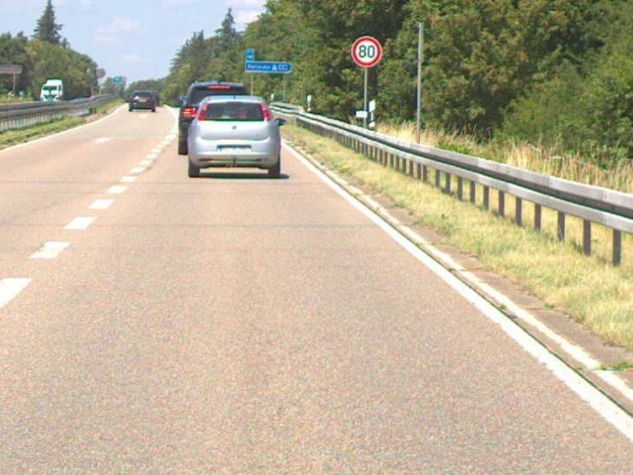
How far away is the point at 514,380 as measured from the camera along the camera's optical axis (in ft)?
53.5

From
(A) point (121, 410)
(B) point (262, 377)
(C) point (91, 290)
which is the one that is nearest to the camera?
(A) point (121, 410)

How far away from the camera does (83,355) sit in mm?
17404

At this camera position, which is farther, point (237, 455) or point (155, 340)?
point (155, 340)

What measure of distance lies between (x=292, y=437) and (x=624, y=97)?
3303cm

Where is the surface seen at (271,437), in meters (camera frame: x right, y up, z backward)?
(-0.20, -0.89, -13.34)

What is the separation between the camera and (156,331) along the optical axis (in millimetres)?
19206

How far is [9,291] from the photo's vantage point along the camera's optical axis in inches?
892

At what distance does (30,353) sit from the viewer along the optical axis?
1750 cm

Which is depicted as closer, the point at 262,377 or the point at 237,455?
the point at 237,455

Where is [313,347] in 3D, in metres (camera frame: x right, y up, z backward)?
(-0.02, -0.66, -18.18)

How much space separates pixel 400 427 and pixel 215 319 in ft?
20.9

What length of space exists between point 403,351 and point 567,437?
14.7 ft

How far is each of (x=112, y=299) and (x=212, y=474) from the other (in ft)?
32.1

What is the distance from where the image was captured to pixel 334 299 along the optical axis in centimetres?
2222

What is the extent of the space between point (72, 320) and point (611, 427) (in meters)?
6.60

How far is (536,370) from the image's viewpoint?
55.4 ft

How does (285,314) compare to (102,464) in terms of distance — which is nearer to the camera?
(102,464)

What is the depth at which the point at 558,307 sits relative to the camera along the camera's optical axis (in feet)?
70.1

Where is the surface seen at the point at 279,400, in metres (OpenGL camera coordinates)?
(-0.19, -0.81, -15.07)

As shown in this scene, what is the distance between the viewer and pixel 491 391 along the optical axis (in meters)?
15.6

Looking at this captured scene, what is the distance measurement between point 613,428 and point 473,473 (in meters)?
1.91

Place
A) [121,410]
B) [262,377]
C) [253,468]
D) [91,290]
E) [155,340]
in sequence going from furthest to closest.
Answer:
1. [91,290]
2. [155,340]
3. [262,377]
4. [121,410]
5. [253,468]
